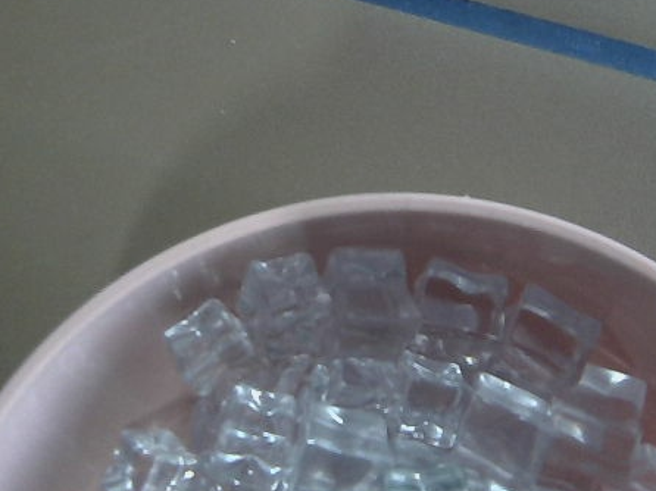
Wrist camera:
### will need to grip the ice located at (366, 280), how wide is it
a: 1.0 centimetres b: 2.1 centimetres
b: 2.1 centimetres

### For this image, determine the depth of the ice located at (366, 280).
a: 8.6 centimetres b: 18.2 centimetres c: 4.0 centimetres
b: 18.2 centimetres

